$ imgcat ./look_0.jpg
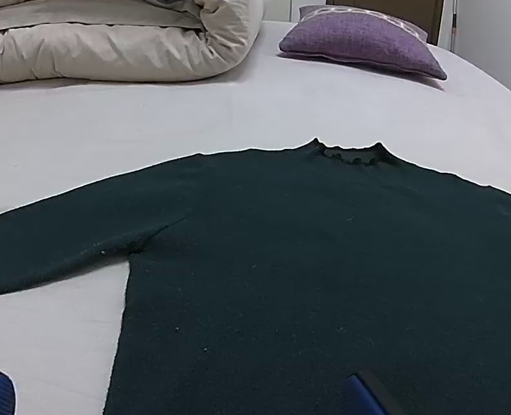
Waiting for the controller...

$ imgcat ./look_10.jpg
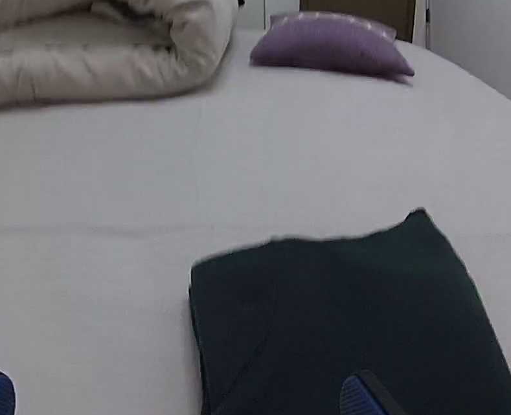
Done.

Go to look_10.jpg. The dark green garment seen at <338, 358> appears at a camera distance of 25.0 centimetres.
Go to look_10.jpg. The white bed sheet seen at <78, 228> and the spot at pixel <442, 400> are 39.5 centimetres apart.
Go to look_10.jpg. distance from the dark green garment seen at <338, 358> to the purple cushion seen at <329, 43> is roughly 86.8 centimetres
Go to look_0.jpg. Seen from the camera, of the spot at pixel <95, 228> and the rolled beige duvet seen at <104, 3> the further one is the rolled beige duvet seen at <104, 3>.
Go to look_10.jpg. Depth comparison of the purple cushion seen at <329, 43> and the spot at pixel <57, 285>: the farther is the purple cushion seen at <329, 43>.
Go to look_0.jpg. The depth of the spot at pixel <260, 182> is 44.3 centimetres.
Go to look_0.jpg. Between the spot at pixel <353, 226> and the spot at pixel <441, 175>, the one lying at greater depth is the spot at pixel <441, 175>.
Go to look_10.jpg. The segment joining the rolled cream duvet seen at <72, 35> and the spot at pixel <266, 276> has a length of 74.0 centimetres.
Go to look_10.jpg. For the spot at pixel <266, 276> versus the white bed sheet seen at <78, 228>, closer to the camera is the spot at pixel <266, 276>.
